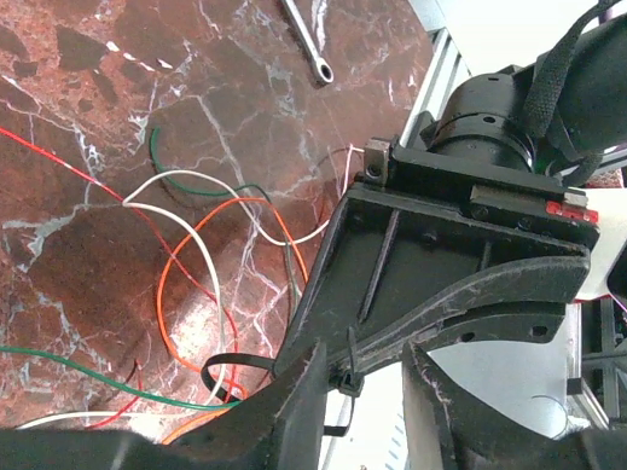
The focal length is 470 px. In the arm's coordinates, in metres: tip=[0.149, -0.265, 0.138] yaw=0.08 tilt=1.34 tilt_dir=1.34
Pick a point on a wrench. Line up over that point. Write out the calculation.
Wrench: at (323, 73)
Spot straight below the gripper: (124, 381)
Error right in the image ≈ 0.131 m
Error up in the image ≈ 0.282 m
Image right, in the arm's axes = (cos(yaw), sin(yaw)) = (cos(0.08), sin(0.08)) = (0.997, 0.080)
Image up, in the arm's axes = (-sin(yaw), cos(yaw)) = (-0.080, 0.997)
Move = error right × image right + error up × image up = 0.131 × (0.997, 0.080) + 0.282 × (-0.080, 0.997) = (0.108, 0.292) m
Goal = tip + move = (0.149, -0.265) + (0.108, 0.292) = (0.257, 0.027) m
Length of the move = √(0.108² + 0.292²) = 0.311 m
Already lined up (within 0.02 m)? 0.311 ≥ 0.02, so no
